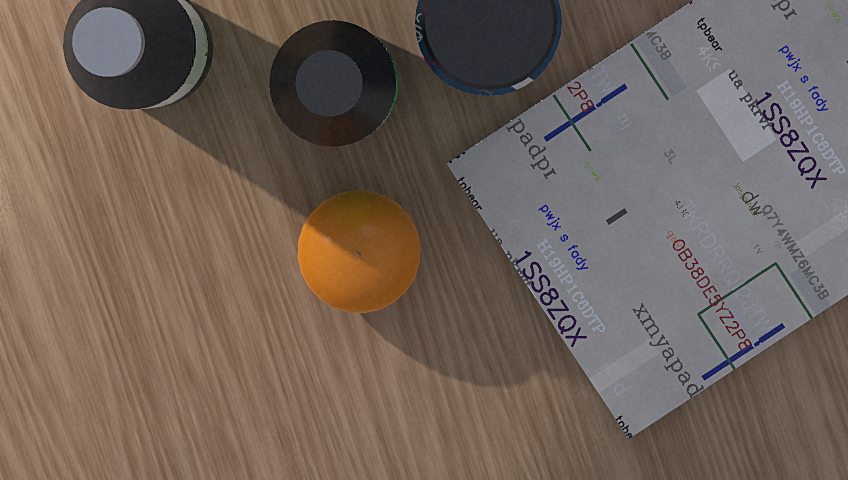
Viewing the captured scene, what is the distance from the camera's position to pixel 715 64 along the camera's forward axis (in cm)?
156.4

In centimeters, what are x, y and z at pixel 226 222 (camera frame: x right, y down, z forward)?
(-10.1, -0.9, 157.8)

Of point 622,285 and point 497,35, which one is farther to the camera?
point 622,285

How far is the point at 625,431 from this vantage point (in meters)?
1.57

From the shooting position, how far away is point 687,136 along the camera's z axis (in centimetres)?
156.5

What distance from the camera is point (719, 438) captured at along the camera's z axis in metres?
1.58

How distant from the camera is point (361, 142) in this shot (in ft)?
5.17

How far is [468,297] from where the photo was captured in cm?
158.0

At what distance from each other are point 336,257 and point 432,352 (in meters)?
0.09

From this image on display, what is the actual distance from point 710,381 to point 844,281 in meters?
0.09

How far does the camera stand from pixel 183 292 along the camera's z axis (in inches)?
62.20

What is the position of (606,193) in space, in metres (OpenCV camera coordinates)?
(0.092, -0.024, 1.567)

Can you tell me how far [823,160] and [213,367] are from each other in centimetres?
32.7

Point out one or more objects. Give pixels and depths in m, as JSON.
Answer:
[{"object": "bottle", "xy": [137, 51], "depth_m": 1.343}]

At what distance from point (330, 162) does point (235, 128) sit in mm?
51

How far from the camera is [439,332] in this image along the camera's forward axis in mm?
1581

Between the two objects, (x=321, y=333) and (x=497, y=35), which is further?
(x=321, y=333)

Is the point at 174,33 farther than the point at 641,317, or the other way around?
the point at 641,317
